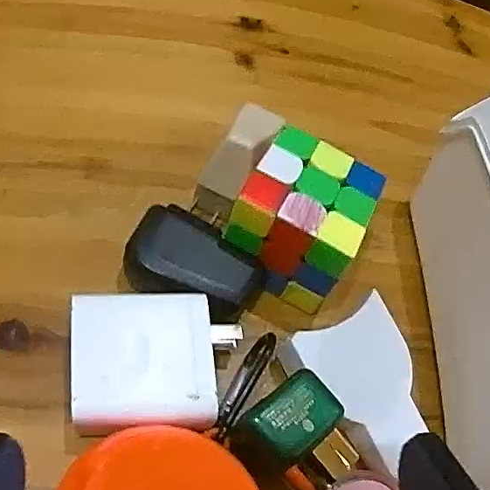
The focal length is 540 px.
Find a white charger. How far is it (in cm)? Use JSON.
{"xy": [139, 362], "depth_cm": 19.7}
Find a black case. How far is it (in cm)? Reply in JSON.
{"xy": [189, 260], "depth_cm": 23.0}
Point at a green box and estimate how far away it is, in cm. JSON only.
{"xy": [287, 419], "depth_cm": 18.9}
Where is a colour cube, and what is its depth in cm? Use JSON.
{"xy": [307, 213], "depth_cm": 21.5}
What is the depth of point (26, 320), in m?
0.229
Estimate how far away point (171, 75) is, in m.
0.318
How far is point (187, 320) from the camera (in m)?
0.209
